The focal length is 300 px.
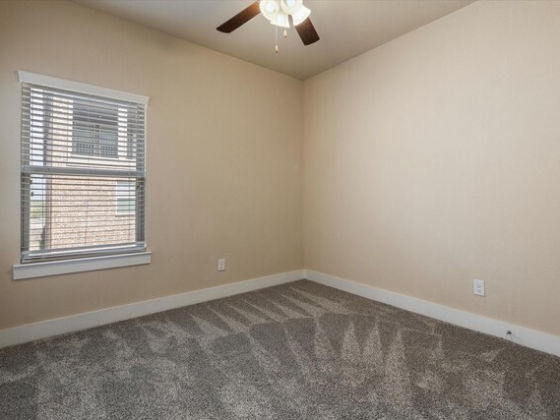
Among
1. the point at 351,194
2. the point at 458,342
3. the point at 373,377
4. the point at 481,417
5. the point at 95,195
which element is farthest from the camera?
the point at 351,194

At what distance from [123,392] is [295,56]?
333cm

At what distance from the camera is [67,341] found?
2285 millimetres

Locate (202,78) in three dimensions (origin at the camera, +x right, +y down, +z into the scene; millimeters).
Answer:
(-798, -1356, 3144)

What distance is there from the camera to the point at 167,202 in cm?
294

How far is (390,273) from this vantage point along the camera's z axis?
3.06 meters

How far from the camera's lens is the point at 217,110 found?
3263 mm

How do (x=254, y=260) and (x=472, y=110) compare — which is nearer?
(x=472, y=110)

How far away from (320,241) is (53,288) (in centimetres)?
271

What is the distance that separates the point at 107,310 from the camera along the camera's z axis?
2635 millimetres

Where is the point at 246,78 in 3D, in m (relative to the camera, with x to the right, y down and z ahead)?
(-0.38, -1.51, 3.49)

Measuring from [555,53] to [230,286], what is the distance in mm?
3363

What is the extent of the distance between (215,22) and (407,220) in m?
2.53

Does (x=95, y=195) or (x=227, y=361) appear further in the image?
(x=95, y=195)

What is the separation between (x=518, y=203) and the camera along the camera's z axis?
7.27 feet

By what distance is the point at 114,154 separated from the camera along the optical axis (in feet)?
8.77

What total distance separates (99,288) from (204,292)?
954mm

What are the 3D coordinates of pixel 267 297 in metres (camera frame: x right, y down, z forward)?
(-0.14, 0.94, 3.28)

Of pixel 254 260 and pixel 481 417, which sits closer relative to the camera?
pixel 481 417

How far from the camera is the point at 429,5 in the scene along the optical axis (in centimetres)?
246

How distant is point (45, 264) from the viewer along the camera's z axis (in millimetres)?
2361

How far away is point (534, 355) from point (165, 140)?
3381 millimetres

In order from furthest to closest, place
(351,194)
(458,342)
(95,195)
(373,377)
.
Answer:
(351,194) > (95,195) > (458,342) > (373,377)
